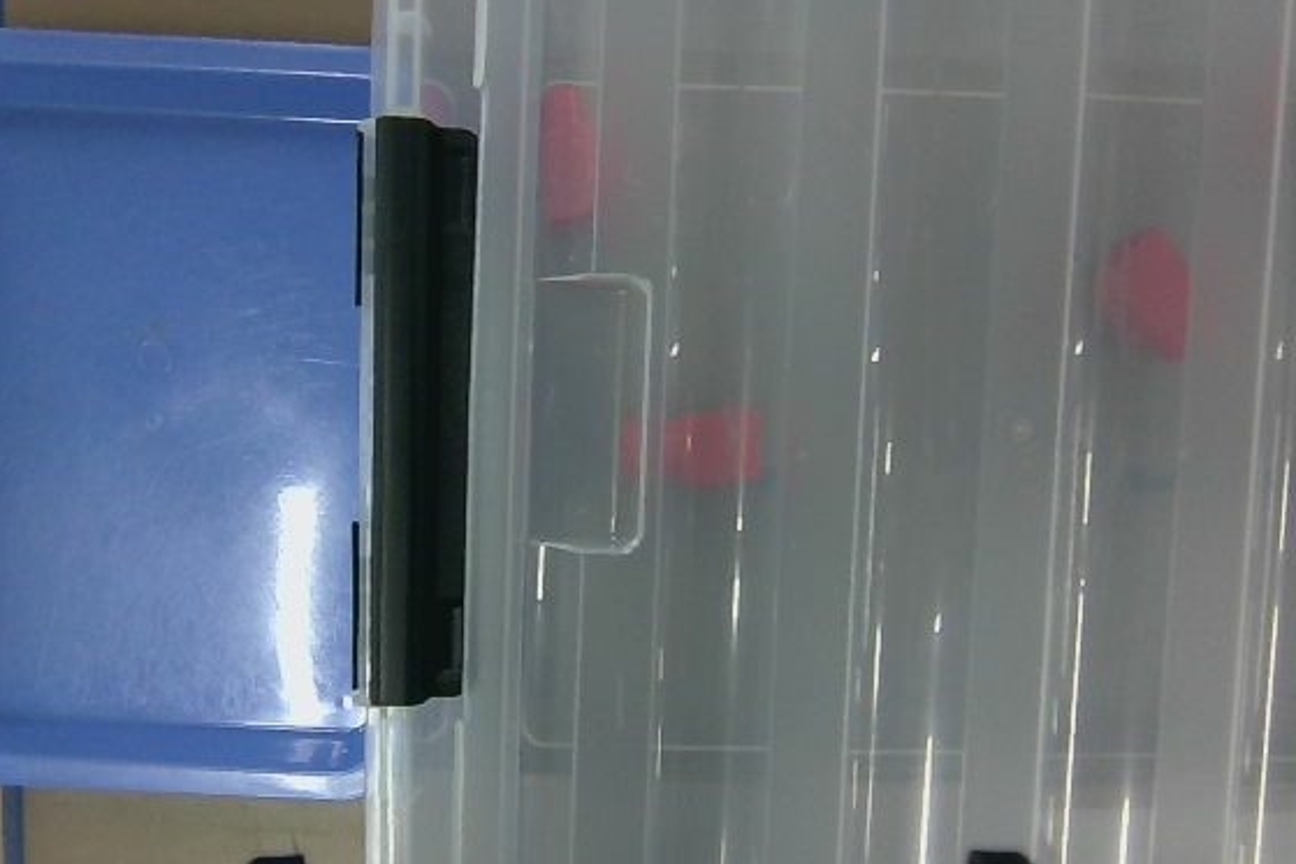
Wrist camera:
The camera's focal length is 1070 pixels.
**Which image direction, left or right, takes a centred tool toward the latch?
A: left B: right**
A

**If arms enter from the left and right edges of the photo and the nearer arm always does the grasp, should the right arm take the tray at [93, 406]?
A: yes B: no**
B

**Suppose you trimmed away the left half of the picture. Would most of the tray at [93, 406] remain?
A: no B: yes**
A

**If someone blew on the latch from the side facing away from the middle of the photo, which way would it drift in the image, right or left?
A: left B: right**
B

